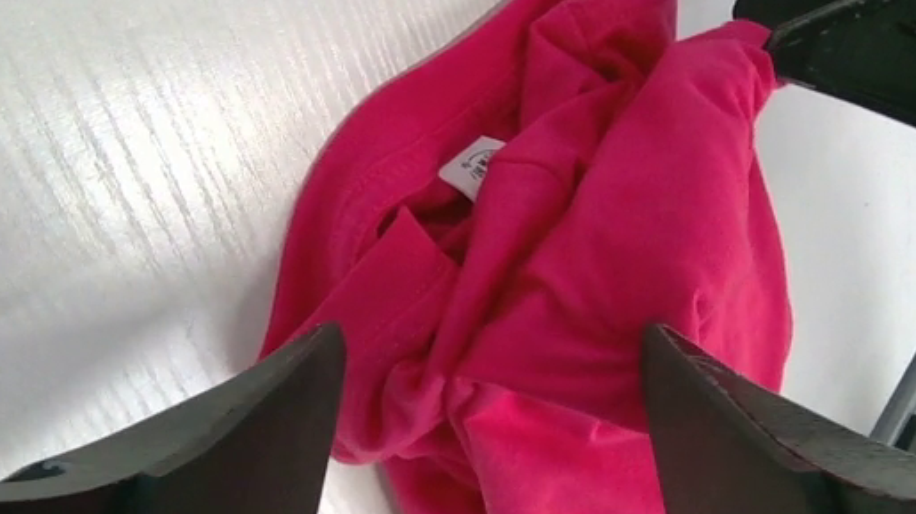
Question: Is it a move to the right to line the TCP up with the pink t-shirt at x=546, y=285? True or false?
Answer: True.

